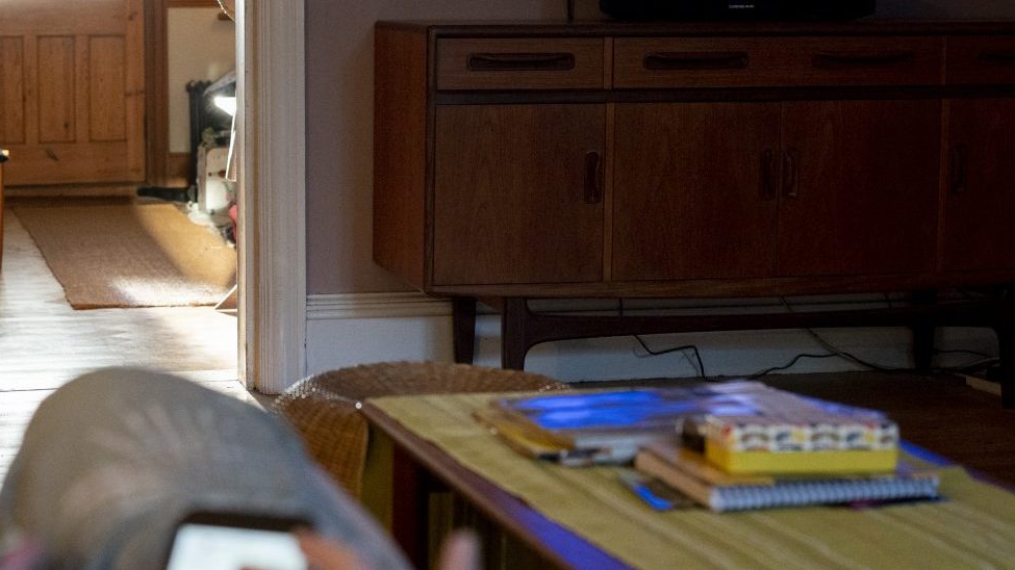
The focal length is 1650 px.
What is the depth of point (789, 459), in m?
1.745
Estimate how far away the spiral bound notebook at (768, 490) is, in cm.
172.4
